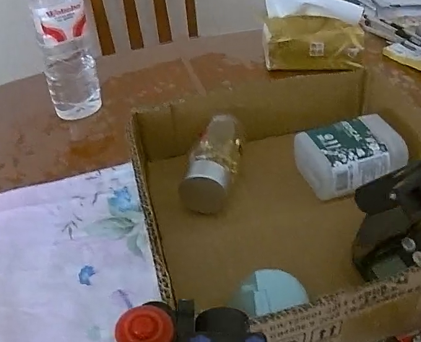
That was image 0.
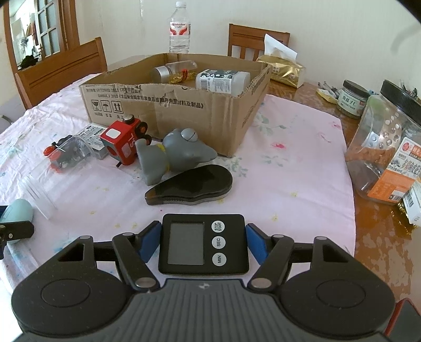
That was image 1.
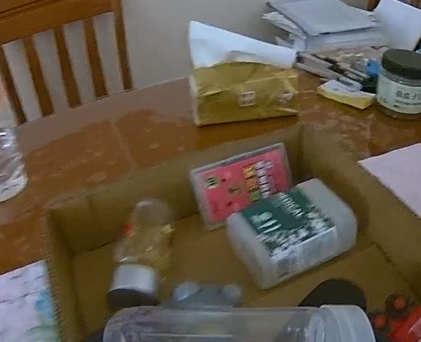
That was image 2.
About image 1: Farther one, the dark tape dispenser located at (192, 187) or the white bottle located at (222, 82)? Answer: white bottle
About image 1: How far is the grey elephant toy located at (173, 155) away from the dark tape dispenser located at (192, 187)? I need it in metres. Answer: 0.034
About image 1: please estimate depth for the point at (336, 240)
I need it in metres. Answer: 0.152
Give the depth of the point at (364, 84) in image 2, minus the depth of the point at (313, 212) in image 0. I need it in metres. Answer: 0.217
